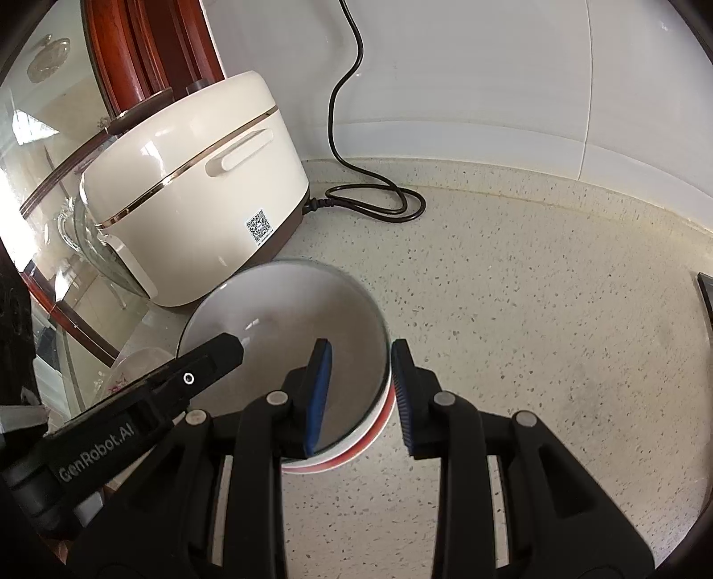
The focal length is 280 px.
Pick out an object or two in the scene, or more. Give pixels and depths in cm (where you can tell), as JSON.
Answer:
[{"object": "speckled countertop", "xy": [534, 311], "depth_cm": 20.5}, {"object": "red-banded bowl", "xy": [356, 450]}]

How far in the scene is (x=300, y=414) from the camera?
72 mm

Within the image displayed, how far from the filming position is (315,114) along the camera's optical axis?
353 millimetres

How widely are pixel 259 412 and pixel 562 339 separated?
23.0 cm

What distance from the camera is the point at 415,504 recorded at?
0.131 m

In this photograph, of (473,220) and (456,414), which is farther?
(473,220)

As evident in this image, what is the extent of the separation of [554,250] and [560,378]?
14.8 cm

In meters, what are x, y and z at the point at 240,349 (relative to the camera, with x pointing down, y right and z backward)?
(0.032, -0.056, -0.120)

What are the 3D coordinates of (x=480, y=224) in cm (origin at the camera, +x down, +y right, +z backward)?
(-6.6, 14.2, -29.2)

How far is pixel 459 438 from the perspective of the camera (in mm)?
58

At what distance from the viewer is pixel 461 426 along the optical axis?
0.062 meters

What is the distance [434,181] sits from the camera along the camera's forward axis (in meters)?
0.352

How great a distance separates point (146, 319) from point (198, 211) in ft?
0.726

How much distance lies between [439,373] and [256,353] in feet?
0.430

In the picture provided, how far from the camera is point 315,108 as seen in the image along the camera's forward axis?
347mm

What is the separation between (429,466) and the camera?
0.148 meters

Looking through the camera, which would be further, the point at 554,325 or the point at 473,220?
the point at 473,220

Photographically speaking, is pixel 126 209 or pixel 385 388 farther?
pixel 126 209
